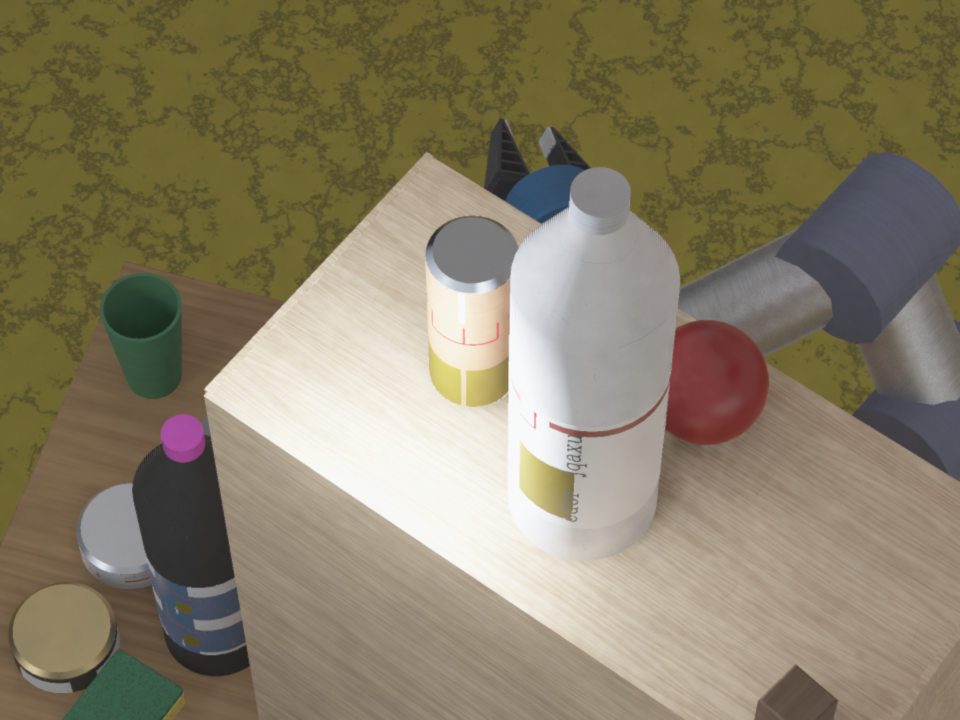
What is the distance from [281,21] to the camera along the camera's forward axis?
3.72m

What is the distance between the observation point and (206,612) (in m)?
2.12

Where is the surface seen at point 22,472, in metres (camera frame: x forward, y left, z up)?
(3.364, 0.553, -0.136)

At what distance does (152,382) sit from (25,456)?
1.10 metres

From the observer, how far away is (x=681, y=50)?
3696 millimetres

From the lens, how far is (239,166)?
3.60 meters

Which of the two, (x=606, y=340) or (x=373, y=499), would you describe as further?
(x=373, y=499)

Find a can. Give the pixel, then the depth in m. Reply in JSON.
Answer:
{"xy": [63, 636], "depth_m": 2.193}

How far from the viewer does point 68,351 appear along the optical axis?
3.45 meters

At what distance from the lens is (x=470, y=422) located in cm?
166.8

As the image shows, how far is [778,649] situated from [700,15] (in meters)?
2.23

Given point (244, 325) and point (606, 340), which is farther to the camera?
point (244, 325)

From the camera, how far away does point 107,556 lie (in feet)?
7.32

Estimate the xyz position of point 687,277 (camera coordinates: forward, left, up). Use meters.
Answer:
(3.508, -0.261, 0.104)

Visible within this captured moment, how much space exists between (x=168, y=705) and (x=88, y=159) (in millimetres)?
1551

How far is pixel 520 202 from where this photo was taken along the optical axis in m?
2.17

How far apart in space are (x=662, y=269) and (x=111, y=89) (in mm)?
2334
